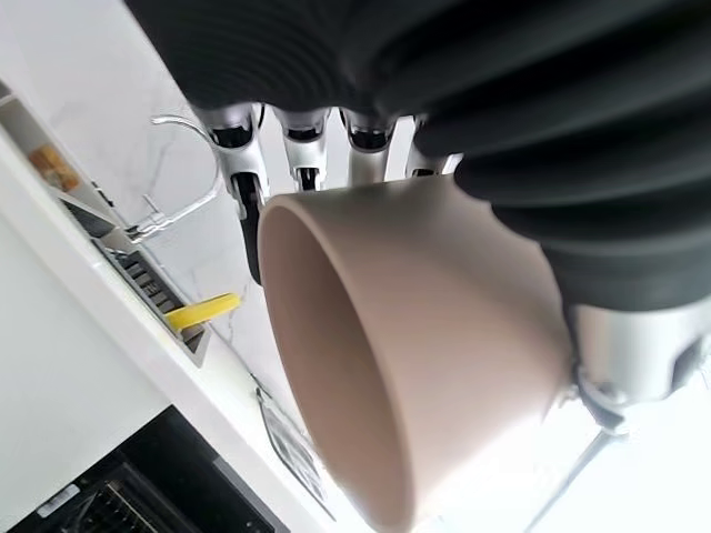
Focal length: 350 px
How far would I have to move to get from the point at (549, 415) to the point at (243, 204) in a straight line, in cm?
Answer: roughly 13.1 centimetres
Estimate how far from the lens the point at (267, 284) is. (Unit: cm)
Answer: roughly 14.5 centimetres
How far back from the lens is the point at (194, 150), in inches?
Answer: roughly 40.1 inches
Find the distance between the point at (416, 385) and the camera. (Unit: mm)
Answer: roughly 71 millimetres
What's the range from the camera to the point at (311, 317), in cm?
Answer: roughly 15.3 centimetres
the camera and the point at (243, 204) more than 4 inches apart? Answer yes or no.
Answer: yes
